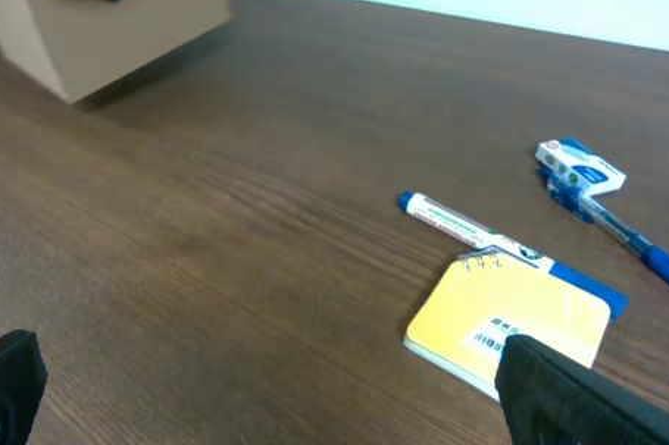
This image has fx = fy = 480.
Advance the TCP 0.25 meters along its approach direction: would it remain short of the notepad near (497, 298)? No.
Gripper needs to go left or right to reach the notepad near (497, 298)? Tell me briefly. Right.
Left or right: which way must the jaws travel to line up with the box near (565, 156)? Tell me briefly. It's right for the box near (565, 156).
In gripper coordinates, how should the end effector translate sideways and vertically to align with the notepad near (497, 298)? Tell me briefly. You'd move 0.122 meters right and 0.095 meters down.
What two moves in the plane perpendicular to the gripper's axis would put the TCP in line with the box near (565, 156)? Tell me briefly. Move 0.212 meters right and 0.057 meters down.
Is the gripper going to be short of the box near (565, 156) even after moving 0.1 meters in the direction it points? Yes.
